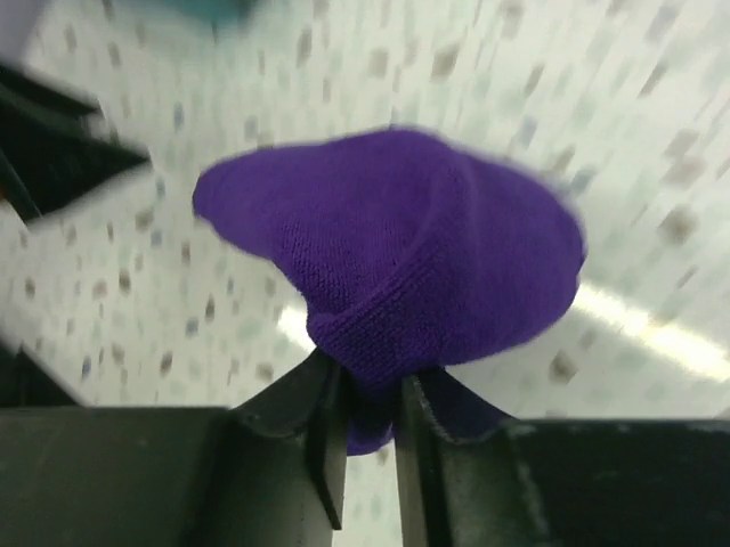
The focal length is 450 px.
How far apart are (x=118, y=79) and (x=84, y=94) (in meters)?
0.048

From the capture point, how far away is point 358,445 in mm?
129

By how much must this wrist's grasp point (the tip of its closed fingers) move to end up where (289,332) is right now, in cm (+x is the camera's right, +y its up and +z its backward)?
(-7.2, -2.7, -24.1)

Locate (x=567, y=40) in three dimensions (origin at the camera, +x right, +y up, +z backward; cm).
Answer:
(14.7, 18.2, -33.7)

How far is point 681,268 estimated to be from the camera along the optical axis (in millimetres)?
303

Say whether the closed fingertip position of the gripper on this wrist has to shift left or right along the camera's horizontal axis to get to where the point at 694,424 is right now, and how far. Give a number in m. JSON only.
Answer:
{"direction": "right", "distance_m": 0.025}

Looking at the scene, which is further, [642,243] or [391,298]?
[642,243]

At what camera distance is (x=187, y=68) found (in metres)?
0.448

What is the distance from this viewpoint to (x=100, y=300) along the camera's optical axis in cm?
45.9

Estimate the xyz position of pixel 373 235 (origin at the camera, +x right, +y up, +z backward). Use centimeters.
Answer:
(0.0, 1.2, -12.0)

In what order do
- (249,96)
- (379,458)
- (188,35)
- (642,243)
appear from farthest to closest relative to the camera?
(188,35) > (249,96) > (379,458) > (642,243)

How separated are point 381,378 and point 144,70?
19.53 inches

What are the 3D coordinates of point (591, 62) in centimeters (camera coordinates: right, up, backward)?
(16.2, 16.3, -33.1)

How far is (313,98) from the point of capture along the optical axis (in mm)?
401

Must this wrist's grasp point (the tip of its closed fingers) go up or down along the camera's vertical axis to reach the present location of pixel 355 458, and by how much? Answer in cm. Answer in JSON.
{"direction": "down", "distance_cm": 12.7}

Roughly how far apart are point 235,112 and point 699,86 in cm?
37.8

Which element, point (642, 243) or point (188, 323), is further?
point (188, 323)

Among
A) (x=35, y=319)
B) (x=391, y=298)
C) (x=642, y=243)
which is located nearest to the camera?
(x=391, y=298)

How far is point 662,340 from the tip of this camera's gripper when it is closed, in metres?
0.252

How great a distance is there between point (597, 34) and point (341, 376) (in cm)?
35.3

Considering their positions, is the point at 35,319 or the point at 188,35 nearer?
the point at 188,35

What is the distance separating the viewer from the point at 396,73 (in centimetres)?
37.8

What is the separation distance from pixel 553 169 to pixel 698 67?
0.115 metres

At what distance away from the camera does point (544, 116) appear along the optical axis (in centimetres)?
33.8

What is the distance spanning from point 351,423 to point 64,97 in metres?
0.358

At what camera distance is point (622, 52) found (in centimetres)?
32.5

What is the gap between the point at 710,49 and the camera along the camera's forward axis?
30.7 centimetres
